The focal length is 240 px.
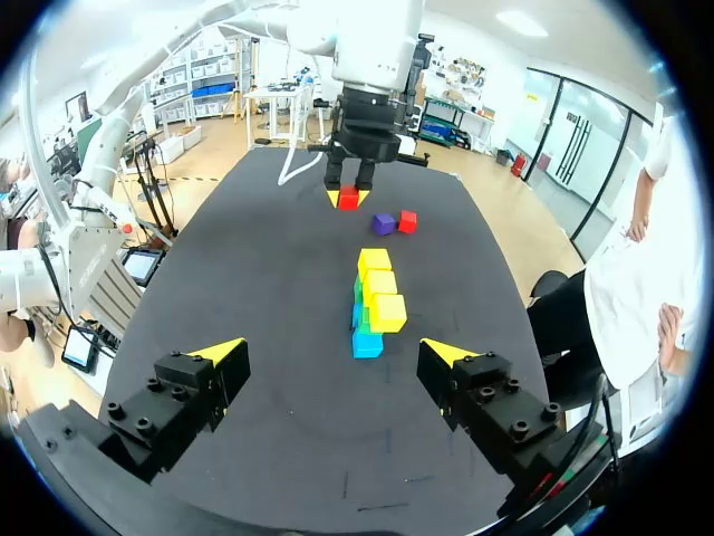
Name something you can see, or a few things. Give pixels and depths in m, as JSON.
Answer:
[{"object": "loose purple cube", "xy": [383, 222], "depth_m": 0.414}]

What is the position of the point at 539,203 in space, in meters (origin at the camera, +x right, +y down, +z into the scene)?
(3.014, -0.860, 2.588)

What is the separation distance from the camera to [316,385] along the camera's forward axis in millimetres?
244

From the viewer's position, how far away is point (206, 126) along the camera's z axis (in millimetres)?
3023

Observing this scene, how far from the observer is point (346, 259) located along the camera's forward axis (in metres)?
0.38

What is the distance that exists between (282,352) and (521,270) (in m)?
2.02

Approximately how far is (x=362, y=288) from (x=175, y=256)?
326 millimetres

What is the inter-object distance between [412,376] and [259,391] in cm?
18.5

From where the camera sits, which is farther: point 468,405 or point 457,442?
point 457,442

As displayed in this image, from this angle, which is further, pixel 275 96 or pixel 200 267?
pixel 275 96

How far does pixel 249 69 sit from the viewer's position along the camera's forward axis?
271.9cm

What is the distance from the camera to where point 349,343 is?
286 millimetres

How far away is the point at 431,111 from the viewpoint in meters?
3.25

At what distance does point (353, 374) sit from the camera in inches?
10.14

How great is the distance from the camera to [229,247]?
0.37 metres

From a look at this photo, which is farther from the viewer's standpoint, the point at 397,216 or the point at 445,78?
the point at 445,78

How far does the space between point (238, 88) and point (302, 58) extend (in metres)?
1.19

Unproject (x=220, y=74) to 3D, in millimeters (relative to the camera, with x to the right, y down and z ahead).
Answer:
(-2093, -3200, 2698)
